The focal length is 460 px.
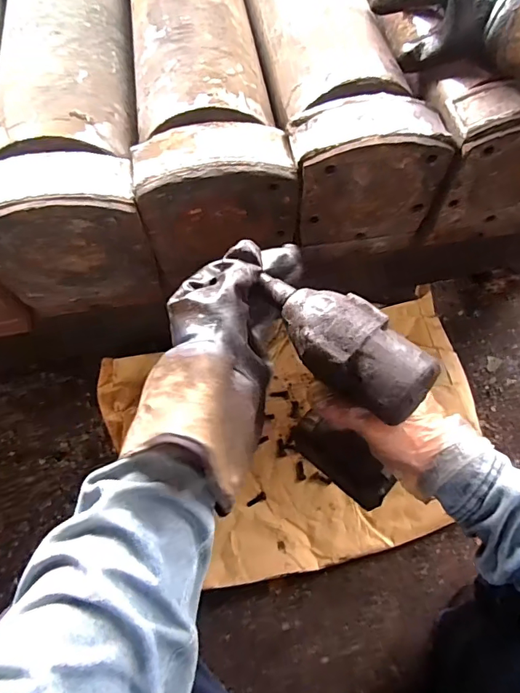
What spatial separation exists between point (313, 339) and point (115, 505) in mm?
165

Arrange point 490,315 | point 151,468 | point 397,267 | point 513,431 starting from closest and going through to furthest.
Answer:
point 151,468
point 513,431
point 490,315
point 397,267

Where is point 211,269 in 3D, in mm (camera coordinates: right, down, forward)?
(-42, -68, 405)

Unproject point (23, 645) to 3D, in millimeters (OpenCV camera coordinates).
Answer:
(-115, 146, 243)

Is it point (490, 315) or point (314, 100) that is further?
point (490, 315)

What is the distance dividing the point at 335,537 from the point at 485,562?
1.426 feet

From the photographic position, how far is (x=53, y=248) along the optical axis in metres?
0.47

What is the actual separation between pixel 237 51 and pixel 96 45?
16.9cm

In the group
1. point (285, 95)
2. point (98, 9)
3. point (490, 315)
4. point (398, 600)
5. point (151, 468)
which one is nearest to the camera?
point (151, 468)

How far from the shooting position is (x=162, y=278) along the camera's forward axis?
0.57 metres

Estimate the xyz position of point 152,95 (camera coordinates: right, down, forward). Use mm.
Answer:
(-114, -269, 492)

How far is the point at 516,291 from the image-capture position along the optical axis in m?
0.94

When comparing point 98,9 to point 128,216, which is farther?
point 98,9

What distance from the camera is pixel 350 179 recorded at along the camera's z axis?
463 mm

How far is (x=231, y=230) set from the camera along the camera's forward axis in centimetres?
48.2

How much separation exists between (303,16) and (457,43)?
17.6cm

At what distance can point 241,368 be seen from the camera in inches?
13.68

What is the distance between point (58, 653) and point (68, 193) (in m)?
0.36

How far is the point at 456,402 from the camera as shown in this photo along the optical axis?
32.00 inches

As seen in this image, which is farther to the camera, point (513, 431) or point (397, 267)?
point (397, 267)

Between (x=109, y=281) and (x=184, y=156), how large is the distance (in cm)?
16.6

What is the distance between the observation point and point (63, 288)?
1.722 ft

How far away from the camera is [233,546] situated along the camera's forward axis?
28.48 inches
